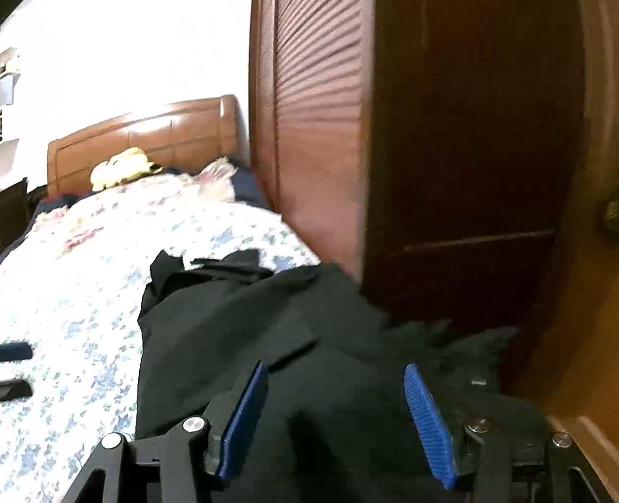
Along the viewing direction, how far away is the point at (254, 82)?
145.4 centimeters, roughly.
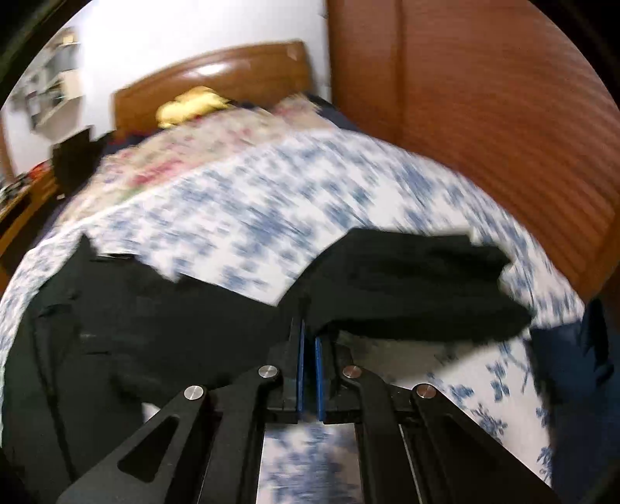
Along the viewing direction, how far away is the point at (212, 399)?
6.5 centimeters, roughly.
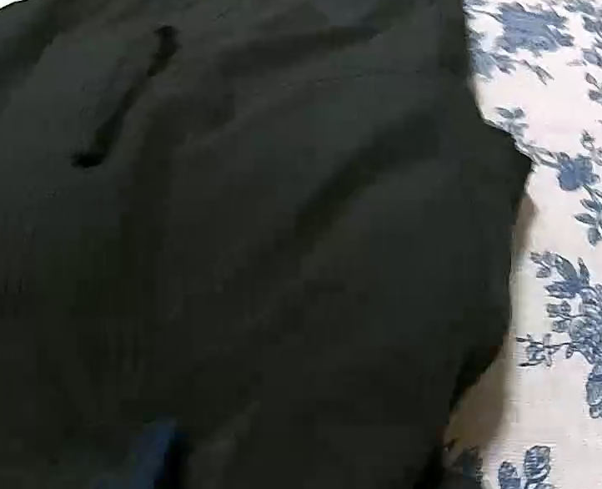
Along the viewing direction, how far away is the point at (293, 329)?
11.5 centimeters, roughly.
